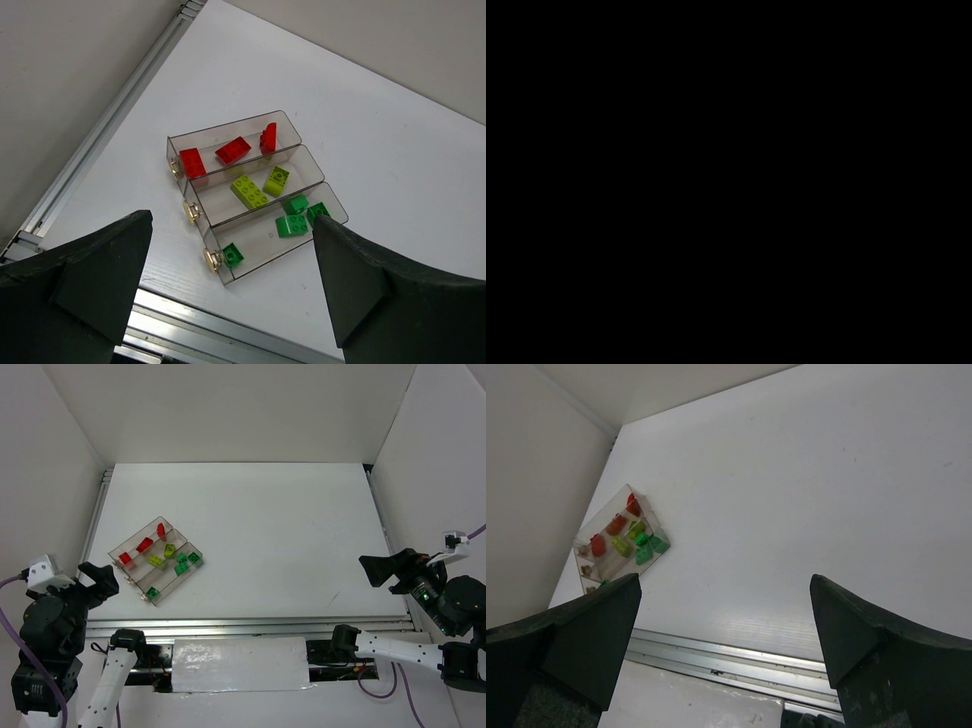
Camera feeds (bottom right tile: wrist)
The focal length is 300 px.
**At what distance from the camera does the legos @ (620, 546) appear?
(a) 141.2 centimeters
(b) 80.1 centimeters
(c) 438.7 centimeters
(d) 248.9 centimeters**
(b) 80.1 centimeters

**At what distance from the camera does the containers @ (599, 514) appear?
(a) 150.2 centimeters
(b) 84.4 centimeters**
(b) 84.4 centimeters

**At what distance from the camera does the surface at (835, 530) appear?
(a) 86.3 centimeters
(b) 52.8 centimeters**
(b) 52.8 centimeters

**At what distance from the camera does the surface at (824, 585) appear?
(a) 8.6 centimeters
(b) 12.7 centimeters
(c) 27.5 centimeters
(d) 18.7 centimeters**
(b) 12.7 centimeters

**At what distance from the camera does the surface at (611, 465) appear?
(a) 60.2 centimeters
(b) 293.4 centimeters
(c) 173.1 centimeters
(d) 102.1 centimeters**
(d) 102.1 centimeters

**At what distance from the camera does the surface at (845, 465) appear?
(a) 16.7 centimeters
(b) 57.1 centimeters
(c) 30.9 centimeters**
(b) 57.1 centimeters

